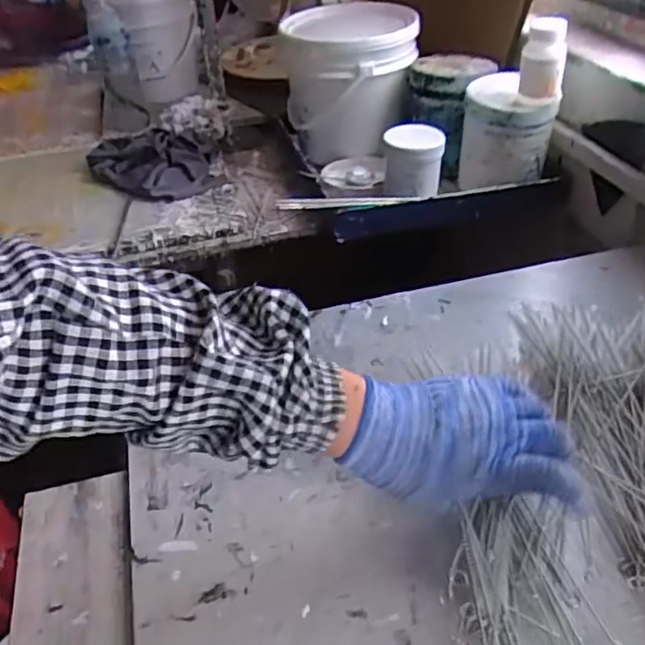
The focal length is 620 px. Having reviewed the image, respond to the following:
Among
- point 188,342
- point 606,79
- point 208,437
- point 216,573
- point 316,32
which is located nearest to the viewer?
point 188,342

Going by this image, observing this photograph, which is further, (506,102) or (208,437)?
(506,102)

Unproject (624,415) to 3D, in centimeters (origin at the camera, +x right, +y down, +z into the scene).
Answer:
(22.9, 7.0, 47.2)

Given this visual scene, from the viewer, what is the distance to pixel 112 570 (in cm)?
43.7

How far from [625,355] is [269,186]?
1.914ft

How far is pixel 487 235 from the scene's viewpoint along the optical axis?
878mm

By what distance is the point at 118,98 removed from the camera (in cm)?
113.7

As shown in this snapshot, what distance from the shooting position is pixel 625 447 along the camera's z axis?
0.46 metres

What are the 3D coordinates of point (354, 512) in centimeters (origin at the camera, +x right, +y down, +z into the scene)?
(2.4, 14.0, 45.7)

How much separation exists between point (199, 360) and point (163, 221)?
21.72 inches

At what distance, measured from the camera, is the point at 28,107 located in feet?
4.42

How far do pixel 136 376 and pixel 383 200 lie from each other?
1.761 ft

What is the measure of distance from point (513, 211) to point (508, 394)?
0.50 meters

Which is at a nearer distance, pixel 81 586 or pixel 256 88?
pixel 81 586

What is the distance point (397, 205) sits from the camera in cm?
80.0

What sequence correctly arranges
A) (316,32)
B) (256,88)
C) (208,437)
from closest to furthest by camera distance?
1. (208,437)
2. (316,32)
3. (256,88)

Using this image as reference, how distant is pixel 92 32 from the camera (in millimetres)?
1081

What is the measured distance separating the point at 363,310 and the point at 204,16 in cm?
66.1

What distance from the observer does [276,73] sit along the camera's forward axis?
4.111 ft

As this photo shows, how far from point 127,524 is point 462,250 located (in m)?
0.61

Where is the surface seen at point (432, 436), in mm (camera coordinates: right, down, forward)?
(70, 73, 398)

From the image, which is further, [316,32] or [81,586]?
[316,32]

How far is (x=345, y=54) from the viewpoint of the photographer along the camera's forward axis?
874mm
